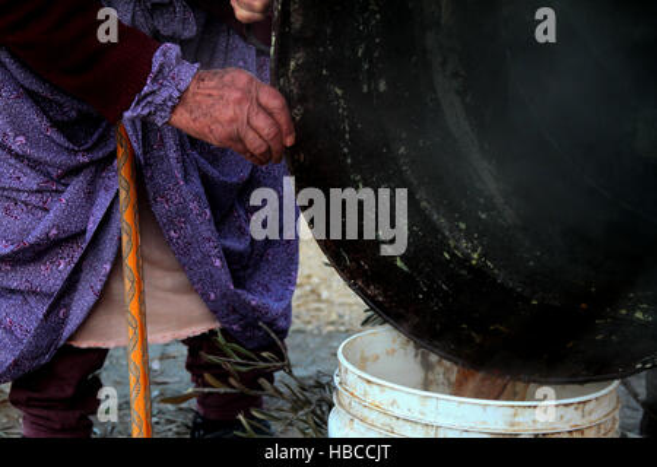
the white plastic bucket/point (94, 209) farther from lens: point (94, 209)
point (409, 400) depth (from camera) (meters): 1.25
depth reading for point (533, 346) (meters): 1.23
